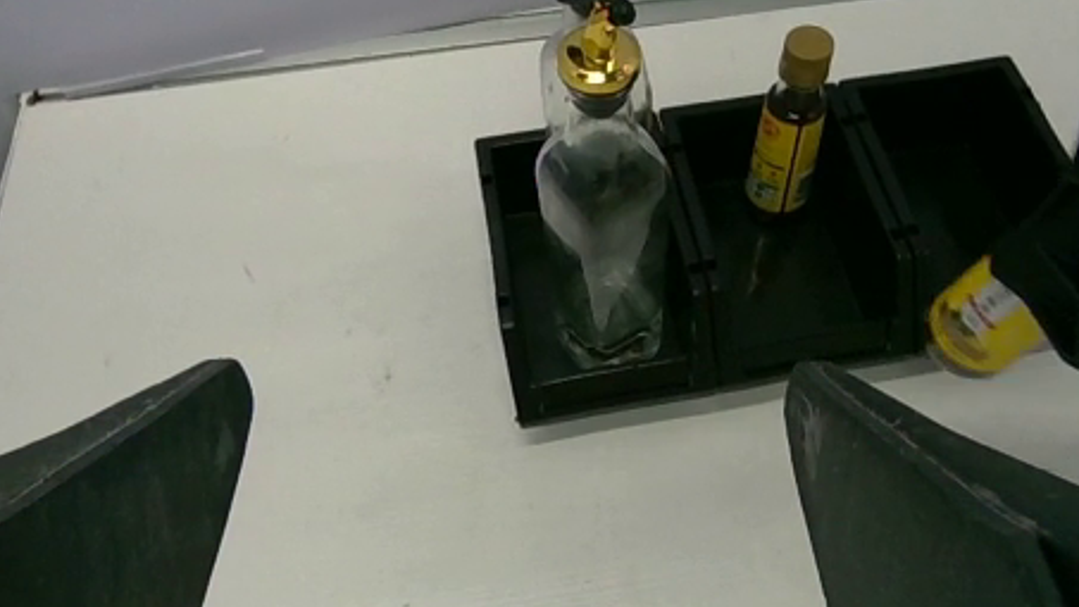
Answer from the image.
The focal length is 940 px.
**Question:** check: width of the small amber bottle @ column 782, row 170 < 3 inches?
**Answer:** yes

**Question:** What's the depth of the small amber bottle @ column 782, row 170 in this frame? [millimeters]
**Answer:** Along the camera's viewing axis, the small amber bottle @ column 782, row 170 is 598 millimeters out.

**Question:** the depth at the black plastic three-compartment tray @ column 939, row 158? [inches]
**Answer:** The black plastic three-compartment tray @ column 939, row 158 is at a depth of 26.3 inches.

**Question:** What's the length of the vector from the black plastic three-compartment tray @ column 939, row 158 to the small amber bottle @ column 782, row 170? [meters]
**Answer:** As the crow flies, the black plastic three-compartment tray @ column 939, row 158 to the small amber bottle @ column 782, row 170 is 0.150 meters.

